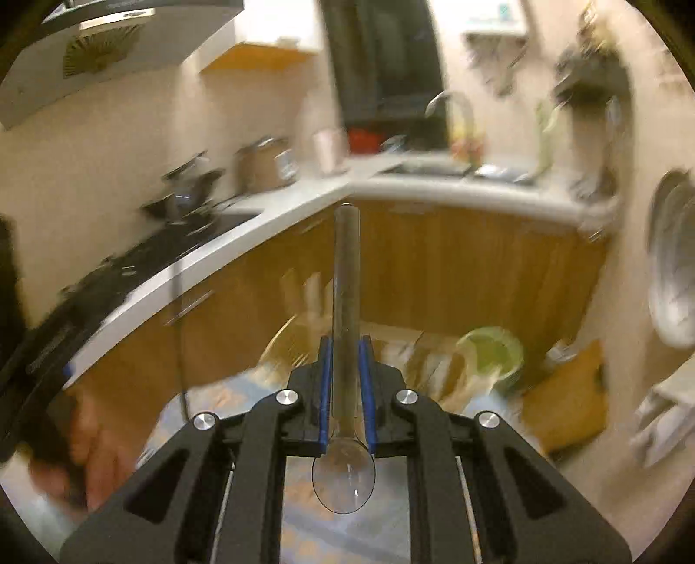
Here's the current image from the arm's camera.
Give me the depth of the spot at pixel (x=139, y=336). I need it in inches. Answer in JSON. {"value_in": 18.0}
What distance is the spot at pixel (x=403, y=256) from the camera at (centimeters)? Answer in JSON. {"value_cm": 107.8}
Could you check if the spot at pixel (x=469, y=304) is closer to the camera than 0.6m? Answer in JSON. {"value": false}
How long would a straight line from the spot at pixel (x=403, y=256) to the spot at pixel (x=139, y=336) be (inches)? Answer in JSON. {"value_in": 37.8}
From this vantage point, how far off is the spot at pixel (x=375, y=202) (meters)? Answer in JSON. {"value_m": 1.008}
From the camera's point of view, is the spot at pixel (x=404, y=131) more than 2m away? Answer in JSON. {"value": false}
